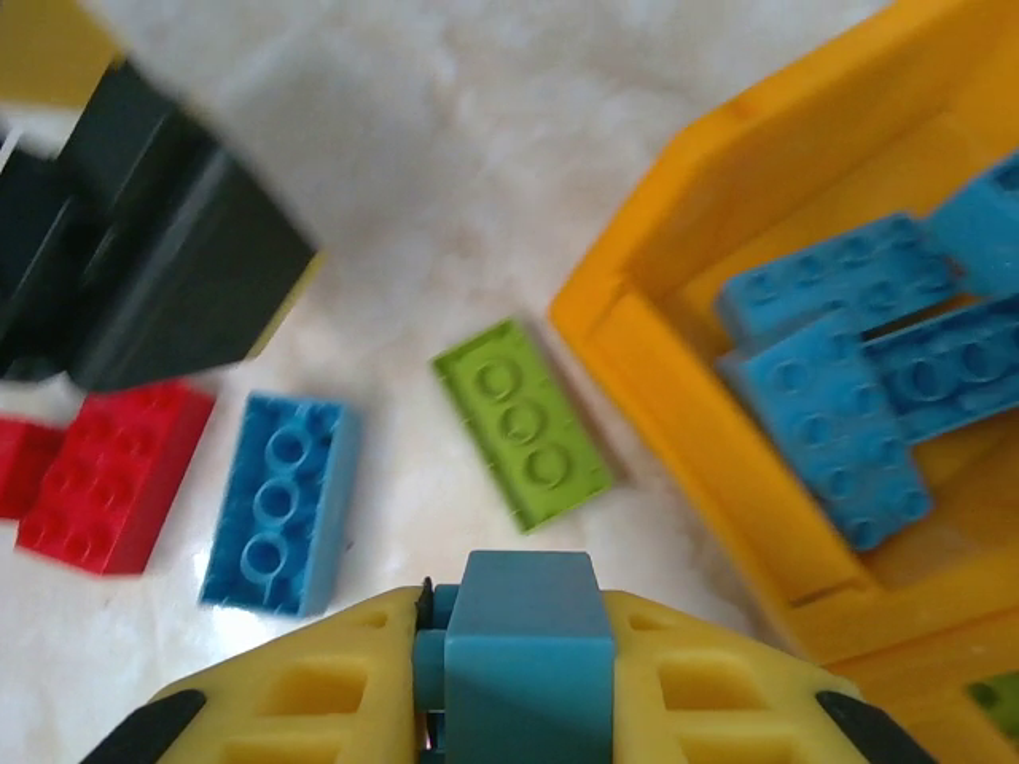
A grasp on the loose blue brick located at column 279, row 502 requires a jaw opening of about 3.6 cm.
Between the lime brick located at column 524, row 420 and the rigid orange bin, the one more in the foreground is the rigid orange bin.
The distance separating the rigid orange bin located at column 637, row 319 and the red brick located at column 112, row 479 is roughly 16.5 cm.
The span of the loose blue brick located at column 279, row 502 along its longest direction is 6.3 cm.
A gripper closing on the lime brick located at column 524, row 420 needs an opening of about 3.2 cm.
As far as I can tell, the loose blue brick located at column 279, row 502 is 18.9 cm from the camera.
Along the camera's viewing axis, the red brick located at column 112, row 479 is 19.1 cm out.
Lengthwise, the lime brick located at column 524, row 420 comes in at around 6.4 cm.
